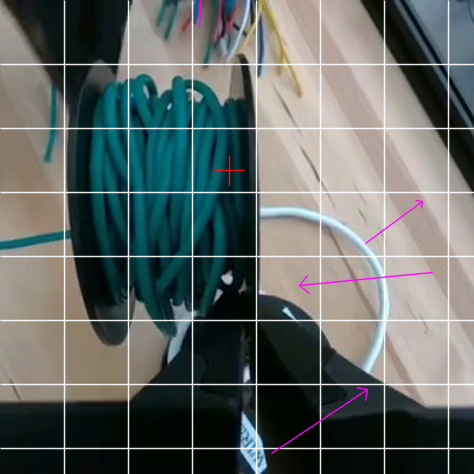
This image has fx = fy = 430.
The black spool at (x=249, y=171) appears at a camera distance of 8.9 cm.
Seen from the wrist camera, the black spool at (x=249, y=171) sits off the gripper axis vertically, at 3.8 cm up.
